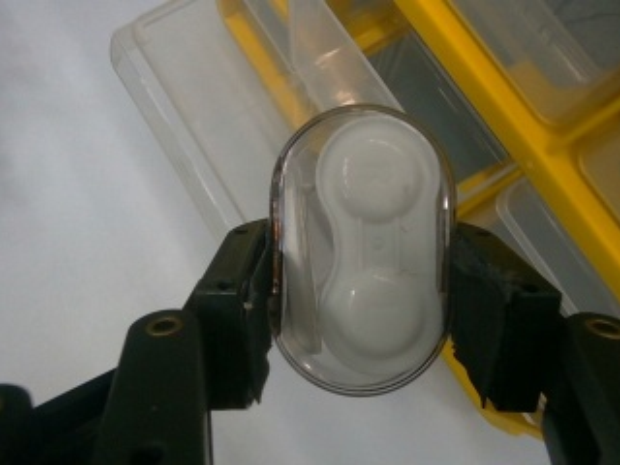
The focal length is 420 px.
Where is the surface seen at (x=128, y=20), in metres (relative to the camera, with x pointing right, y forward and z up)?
(-0.162, 0.376, 0.190)

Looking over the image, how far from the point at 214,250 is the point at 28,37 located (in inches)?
9.97

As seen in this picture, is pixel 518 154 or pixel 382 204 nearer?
pixel 382 204

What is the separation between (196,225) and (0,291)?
154 millimetres

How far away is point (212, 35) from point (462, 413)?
14.85 inches

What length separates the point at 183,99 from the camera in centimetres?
36.1

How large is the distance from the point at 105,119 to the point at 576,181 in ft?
1.146

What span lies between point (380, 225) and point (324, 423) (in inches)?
10.62

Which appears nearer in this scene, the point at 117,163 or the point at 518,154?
the point at 518,154

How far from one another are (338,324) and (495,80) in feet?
0.338

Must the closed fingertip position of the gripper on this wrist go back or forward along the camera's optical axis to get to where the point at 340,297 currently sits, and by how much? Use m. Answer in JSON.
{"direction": "back", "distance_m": 0.031}

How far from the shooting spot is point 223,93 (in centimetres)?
36.4

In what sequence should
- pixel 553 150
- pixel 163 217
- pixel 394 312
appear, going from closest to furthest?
pixel 394 312
pixel 553 150
pixel 163 217

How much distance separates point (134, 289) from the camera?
32.6cm

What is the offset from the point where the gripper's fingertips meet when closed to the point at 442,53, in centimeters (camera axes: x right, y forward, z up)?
(3.6, 3.3, 6.9)

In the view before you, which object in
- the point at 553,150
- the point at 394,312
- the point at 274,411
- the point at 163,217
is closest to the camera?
the point at 394,312

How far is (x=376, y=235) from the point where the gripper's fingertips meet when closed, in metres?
0.031

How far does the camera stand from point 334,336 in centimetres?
8.1

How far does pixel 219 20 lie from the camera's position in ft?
1.241

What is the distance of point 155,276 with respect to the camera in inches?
12.93

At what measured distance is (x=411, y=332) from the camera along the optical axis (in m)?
0.080

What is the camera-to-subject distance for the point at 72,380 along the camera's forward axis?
0.309m

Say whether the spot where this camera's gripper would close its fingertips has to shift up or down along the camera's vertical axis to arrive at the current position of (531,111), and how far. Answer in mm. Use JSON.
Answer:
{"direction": "up", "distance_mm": 45}

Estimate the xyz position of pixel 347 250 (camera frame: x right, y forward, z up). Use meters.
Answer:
(0.007, 0.082, -0.004)

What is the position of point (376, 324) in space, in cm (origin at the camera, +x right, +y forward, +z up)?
(1.3, 8.0, -1.7)

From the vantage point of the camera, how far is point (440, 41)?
0.143 m

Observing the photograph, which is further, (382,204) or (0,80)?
(0,80)
